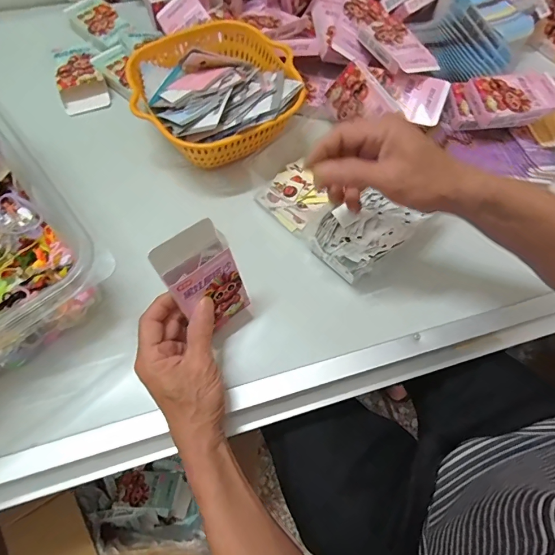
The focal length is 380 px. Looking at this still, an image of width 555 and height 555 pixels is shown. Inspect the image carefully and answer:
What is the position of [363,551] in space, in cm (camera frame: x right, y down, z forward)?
(10.0, 32.1, 44.2)

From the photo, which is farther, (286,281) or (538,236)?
(286,281)

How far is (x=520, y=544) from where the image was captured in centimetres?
26.1

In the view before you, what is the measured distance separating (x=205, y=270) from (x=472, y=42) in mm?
536

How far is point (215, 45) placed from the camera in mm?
549

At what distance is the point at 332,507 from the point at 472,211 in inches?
15.17

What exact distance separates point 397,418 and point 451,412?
60.9cm

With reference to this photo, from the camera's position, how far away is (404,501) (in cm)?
45.4

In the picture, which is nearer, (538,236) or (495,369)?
(538,236)

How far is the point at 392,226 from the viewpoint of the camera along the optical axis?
43.7cm

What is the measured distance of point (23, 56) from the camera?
0.617m

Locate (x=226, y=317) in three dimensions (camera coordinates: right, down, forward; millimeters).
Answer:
(-54, 43, 400)

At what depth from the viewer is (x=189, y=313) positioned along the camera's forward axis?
1.191 ft

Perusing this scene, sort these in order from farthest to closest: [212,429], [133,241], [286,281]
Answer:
[286,281] > [133,241] > [212,429]

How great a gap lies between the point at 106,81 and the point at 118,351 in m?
0.404

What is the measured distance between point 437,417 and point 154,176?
0.496 meters

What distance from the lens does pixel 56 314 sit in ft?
1.209

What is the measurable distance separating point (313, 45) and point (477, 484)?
562 mm

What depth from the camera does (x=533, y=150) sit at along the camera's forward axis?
1.732ft

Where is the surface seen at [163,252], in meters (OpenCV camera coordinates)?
(-0.098, -0.022, 0.323)

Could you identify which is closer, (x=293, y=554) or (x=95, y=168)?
(x=293, y=554)

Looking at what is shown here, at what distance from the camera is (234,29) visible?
529 mm

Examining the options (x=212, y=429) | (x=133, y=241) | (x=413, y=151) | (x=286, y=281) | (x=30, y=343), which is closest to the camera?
(x=413, y=151)
